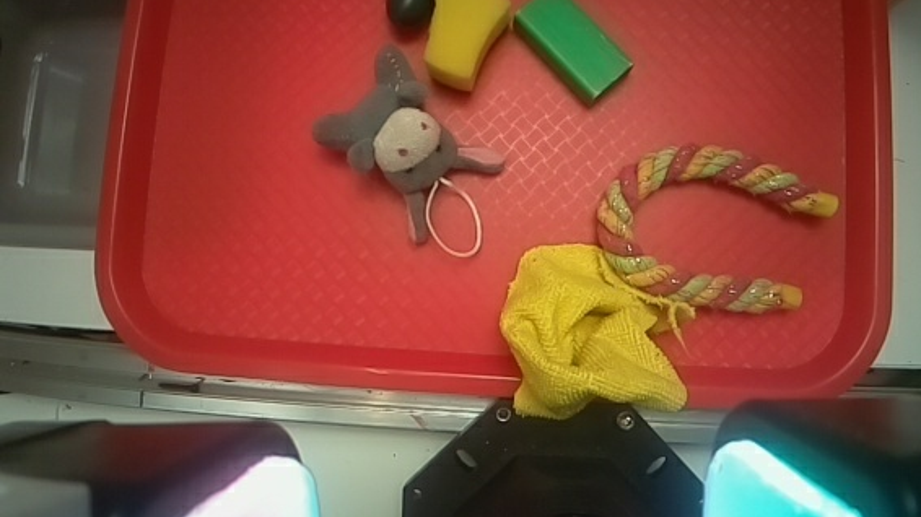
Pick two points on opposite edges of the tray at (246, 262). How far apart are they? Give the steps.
Real size: about 41.4 cm
Opposite edges: (109, 131), (889, 131)
Size in the image = 889 - 109 = 780 px
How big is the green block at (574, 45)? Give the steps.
Real size: about 6.2 cm
Opposite edges: (531, 0), (612, 86)
Size in the image = sqrt((612 - 531)^2 + (86 - 0)^2) = 118 px
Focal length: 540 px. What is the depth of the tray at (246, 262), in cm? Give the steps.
Depth = focal length * real size / size in the image = 540 * 41.4 / 780 = 28.7 cm
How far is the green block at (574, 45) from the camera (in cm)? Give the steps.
Depth = focal length * real size / size in the image = 540 * 6.2 / 118 = 28.4 cm
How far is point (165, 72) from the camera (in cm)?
29.0
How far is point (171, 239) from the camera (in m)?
0.285
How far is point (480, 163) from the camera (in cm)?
27.3
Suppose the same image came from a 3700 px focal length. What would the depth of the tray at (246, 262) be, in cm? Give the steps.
Depth = focal length * real size / size in the image = 3700 * 41.4 / 780 = 196.4 cm
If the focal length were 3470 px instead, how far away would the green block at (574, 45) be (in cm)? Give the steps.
Depth = focal length * real size / size in the image = 3470 * 6.2 / 118 = 182.3 cm
